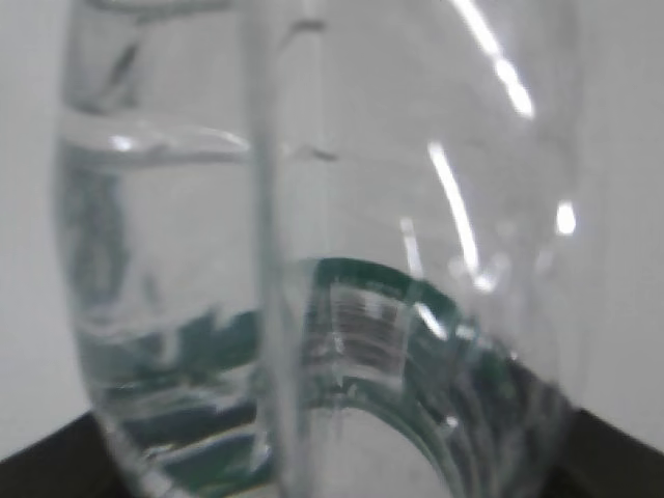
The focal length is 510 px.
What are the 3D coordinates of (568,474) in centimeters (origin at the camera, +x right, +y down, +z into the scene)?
(2.8, 2.9, 6.2)

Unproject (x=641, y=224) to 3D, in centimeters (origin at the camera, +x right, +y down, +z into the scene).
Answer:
(19.2, -0.4, 32.1)

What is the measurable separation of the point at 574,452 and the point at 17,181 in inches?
15.05

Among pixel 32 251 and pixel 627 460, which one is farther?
pixel 32 251

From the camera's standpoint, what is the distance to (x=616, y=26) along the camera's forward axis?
338 millimetres

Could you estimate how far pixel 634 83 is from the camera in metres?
0.33

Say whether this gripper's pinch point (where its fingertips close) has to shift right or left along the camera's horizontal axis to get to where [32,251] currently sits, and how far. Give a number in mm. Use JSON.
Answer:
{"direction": "left", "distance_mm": 214}

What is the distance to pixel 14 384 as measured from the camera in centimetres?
34.1

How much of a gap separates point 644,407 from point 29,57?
18.72 inches

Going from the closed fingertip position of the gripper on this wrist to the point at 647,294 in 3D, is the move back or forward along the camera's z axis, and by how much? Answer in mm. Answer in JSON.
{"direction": "forward", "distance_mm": 198}

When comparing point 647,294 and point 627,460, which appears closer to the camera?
point 627,460

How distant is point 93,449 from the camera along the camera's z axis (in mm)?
69

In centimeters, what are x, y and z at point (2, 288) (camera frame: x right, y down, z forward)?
(-21.6, 3.8, 33.4)

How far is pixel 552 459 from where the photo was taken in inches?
2.73

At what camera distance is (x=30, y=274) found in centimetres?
36.5

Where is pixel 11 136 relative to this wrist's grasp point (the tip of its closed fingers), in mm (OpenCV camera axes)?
(-217, -89, 226)

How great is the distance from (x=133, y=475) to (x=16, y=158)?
35.0cm

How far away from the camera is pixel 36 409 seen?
36.7cm

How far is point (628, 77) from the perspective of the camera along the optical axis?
33.3 centimetres

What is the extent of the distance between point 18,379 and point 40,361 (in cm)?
2.7

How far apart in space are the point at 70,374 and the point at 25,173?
164mm

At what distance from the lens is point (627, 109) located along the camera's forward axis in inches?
13.01

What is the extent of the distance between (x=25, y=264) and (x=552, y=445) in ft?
1.24

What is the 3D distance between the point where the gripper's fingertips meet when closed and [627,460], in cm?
6.8

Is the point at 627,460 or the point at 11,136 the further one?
the point at 11,136
